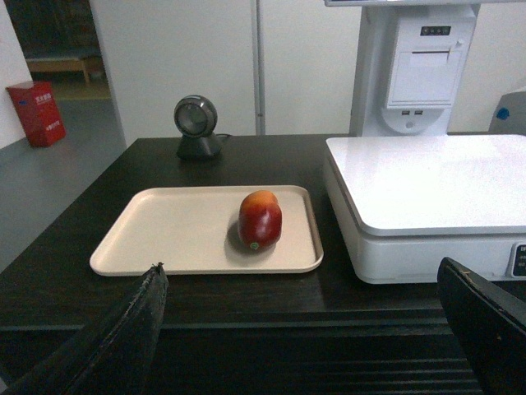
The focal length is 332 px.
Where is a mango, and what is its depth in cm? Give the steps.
Pixel: (260, 219)
Edges: (238, 220), (282, 220)
Size in pixels = 282 - 238 = 44 px
Actual size: about 5.8 cm
Depth = focal length * actual size / size in pixels = 332 * 5.8 / 44 = 43.8 cm
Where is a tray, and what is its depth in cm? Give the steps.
Pixel: (165, 232)
Edges: (108, 232), (317, 229)
Size in pixels = sqrt((317 - 108)^2 + (232 - 229)^2) = 209 px
Actual size: about 30.5 cm
Depth = focal length * actual size / size in pixels = 332 * 30.5 / 209 = 48.4 cm
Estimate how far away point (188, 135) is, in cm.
72.7
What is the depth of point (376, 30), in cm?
56.3
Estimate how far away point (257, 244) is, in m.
0.42
